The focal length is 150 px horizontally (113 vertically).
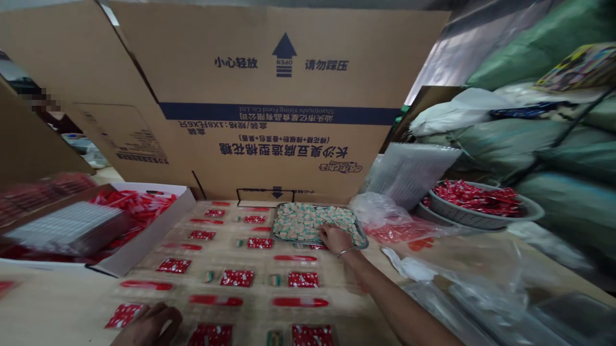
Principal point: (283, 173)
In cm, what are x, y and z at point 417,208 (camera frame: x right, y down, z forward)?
(53.2, 18.5, 60.6)

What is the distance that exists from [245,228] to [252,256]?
121 mm

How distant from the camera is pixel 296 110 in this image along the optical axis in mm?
404

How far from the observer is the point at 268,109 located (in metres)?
0.40

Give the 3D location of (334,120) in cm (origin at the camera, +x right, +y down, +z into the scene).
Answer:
(13.8, -19.5, 41.8)

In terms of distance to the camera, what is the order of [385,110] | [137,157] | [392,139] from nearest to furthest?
[385,110] → [137,157] → [392,139]

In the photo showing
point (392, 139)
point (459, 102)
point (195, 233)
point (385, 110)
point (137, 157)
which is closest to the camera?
point (385, 110)

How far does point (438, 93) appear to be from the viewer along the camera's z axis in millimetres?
996

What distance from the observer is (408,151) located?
0.43 metres

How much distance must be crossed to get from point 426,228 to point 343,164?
0.34 meters

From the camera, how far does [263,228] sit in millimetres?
544

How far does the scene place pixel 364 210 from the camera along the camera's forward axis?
1.903 feet

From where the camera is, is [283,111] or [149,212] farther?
[149,212]

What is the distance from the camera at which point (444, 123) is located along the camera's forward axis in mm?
957

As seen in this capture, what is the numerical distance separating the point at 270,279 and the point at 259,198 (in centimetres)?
36.5

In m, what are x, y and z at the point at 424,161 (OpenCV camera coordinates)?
(0.408, -0.048, 0.443)

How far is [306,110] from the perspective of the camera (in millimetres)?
404

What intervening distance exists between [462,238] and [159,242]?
93.9 centimetres

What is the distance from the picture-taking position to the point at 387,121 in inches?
16.43

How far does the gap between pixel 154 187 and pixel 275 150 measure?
1.831 ft

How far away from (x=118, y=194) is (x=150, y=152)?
0.33 metres

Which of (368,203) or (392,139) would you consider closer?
(368,203)
